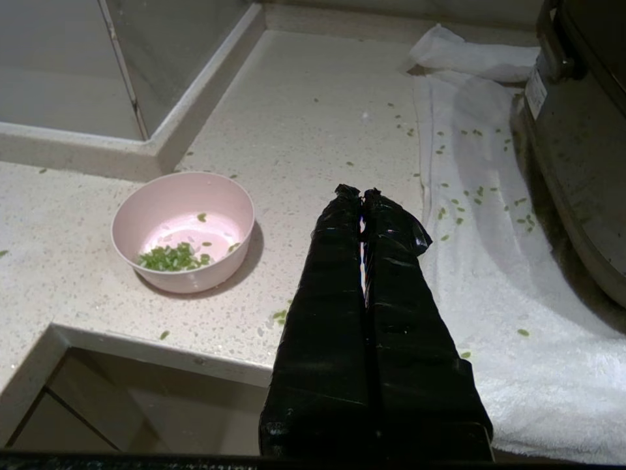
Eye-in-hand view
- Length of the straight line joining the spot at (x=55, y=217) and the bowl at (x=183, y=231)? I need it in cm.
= 12.9
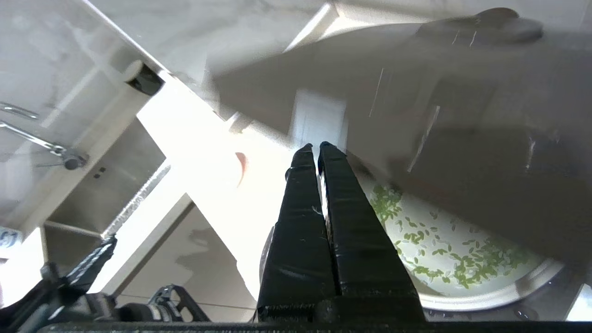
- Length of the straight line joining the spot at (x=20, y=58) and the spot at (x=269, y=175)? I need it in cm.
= 88.9
